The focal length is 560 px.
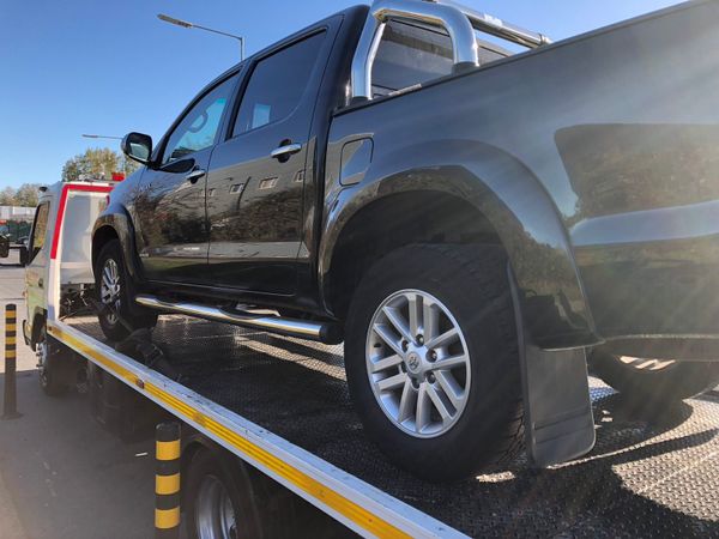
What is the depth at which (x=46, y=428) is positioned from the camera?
5.30 meters

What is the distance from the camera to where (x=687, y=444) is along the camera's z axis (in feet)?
7.73

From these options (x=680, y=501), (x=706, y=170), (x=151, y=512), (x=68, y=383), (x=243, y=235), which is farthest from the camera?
(x=68, y=383)

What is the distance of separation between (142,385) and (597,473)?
256 centimetres

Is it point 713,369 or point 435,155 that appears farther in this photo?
point 713,369

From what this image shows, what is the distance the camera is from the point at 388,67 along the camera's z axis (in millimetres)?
2754

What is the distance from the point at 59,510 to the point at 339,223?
2.96 meters

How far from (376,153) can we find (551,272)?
87 cm

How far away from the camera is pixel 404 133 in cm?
205

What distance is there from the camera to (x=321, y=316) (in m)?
2.77

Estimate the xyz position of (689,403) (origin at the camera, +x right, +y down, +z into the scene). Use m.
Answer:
(1.69, 0.68, 2.88)

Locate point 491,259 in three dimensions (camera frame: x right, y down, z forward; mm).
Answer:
(430, -33, 1830)

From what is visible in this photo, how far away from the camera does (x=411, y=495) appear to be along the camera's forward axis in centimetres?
180

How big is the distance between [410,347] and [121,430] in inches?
118

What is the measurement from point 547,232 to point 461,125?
48 centimetres

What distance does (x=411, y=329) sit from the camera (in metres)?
1.96

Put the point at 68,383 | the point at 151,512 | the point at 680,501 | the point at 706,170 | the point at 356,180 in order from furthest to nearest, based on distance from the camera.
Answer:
the point at 68,383 → the point at 151,512 → the point at 356,180 → the point at 680,501 → the point at 706,170

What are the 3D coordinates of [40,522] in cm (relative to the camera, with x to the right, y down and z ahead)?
(-202, 160, 356)

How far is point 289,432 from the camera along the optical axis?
2.40m

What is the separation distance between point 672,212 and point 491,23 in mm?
1420

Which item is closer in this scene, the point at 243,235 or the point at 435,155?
the point at 435,155

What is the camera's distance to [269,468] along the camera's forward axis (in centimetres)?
220

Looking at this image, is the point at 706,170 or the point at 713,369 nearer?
the point at 706,170
